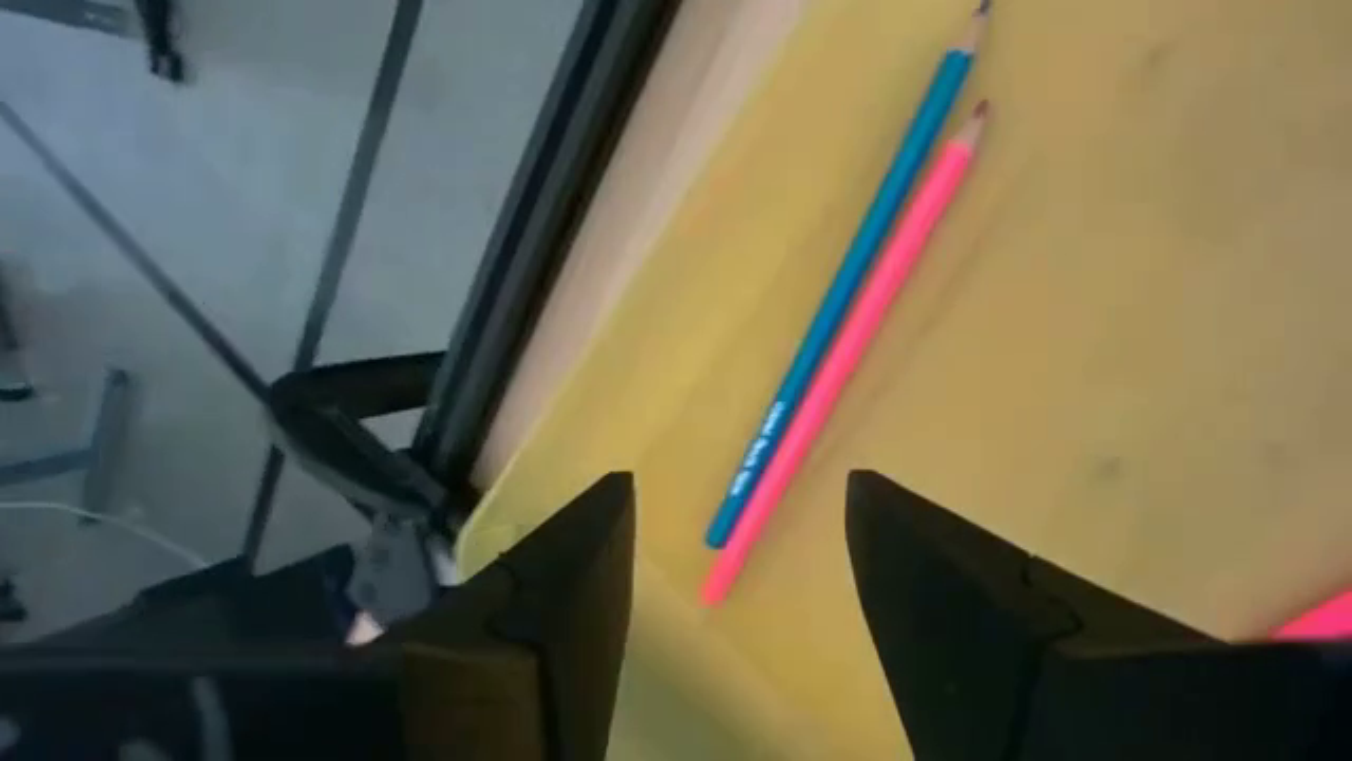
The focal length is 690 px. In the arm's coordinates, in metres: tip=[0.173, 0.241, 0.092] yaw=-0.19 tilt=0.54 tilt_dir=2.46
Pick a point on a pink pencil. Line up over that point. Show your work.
Pink pencil: at (858, 347)
Going straight down, the gripper lands at: (885, 418)
Gap right in the picture ≈ -0.007 m
Gap up in the picture ≈ 0.021 m
Picture right, in the arm's axes = (cos(yaw), sin(yaw)) = (cos(-0.19), sin(-0.19)) = (0.982, -0.189)
Picture up, in the arm's axes = (-sin(yaw), cos(yaw)) = (0.189, 0.982)
Move = gap right × picture right + gap up × picture up = -0.007 × (0.982, -0.189) + 0.021 × (0.189, 0.982) = (-0.003, 0.022) m
Goal = tip + move = (0.173, 0.241) + (-0.003, 0.022) = (0.170, 0.263) m
Length of the move = √((-0.003)² + 0.022²) = 0.022 m
Lined up before the move (within 0.02 m)? 0.022 ≥ 0.02, so no
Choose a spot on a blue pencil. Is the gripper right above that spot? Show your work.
Blue pencil: at (848, 286)
Going straight down, the gripper lands at: (885, 418)
Gap right in the picture ≈ -0.011 m
Gap up in the picture ≈ 0.039 m
Picture right, in the arm's axes = (cos(yaw), sin(yaw)) = (cos(-0.19), sin(-0.19)) = (0.982, -0.189)
Picture up, in the arm's axes = (-sin(yaw), cos(yaw)) = (0.189, 0.982)
Move = gap right × picture right + gap up × picture up = -0.011 × (0.982, -0.189) + 0.039 × (0.189, 0.982) = (-0.003, 0.040) m
Goal = tip + move = (0.173, 0.241) + (-0.003, 0.040) = (0.170, 0.281) m
Length of the move = √((-0.003)² + 0.040²) = 0.040 m
Lined up (within 0.02 m)? 0.040 ≥ 0.02, so no
